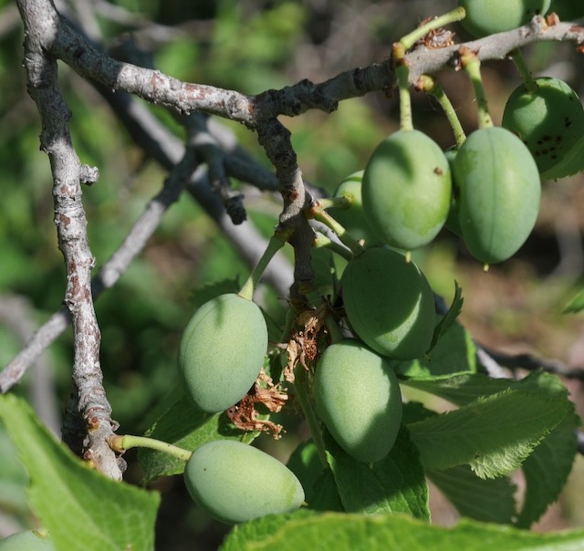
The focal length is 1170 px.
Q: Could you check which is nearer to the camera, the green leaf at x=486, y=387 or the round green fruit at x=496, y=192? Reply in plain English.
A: The closer one is the round green fruit.
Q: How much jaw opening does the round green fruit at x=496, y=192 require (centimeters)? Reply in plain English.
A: Just about 1.3 cm.
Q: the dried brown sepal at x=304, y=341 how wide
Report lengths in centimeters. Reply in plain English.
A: My estimate is 0.6 cm.
